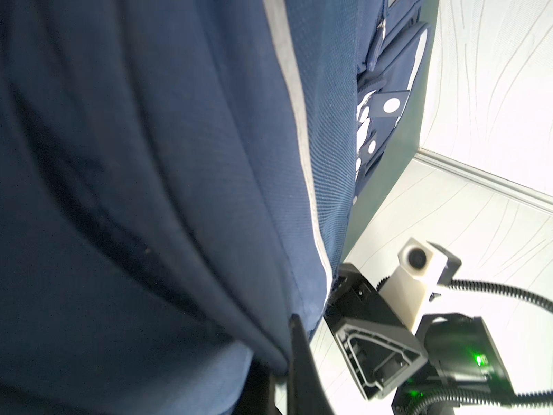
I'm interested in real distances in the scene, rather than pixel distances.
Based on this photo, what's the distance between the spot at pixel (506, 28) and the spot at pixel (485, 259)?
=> Around 20.0 inches.
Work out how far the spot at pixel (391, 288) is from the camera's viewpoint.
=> The camera is 9.9 inches from the spot at pixel (391, 288).
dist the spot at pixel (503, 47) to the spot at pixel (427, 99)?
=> Just about 7.4 inches.
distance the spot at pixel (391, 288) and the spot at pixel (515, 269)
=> About 23.4 inches, straight-line.
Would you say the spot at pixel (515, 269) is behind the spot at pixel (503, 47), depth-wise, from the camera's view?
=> Yes.
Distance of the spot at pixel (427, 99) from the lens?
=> About 22.9 inches.
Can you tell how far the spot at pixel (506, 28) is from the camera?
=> That's 14.6 inches.
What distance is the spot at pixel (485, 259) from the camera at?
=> Roughly 24.5 inches.
